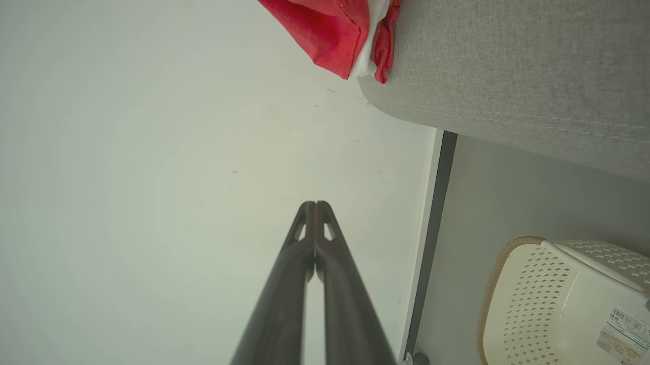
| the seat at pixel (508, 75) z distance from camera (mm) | 148 |
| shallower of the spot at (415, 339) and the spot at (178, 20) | spot at (178, 20) |
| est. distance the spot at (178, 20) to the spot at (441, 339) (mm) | 1170 |
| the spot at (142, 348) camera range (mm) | 846 |
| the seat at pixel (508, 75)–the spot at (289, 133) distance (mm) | 512 |
